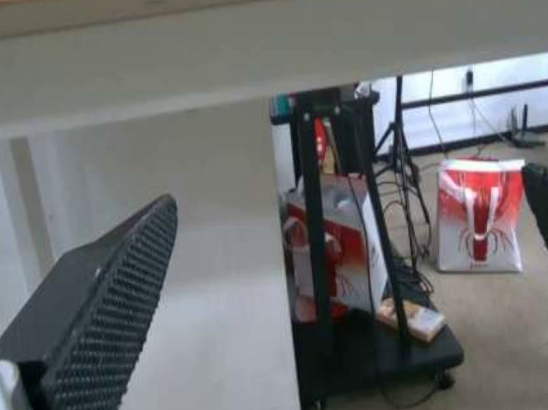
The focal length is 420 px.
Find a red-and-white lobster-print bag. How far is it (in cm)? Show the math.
Location: (479, 189)
Edge pixels: (438, 214), (518, 216)
Span in the image = √((518 - 438)² + (216 - 214)²) = 80 px
Physical span ≈ 26.5 cm
Distance from the camera = focal length · physical span / span in the image = 420 · 26.5 / 80 = 139.1 cm
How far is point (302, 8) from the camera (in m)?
0.253
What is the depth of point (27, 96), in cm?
24.9
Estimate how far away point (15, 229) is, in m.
0.709
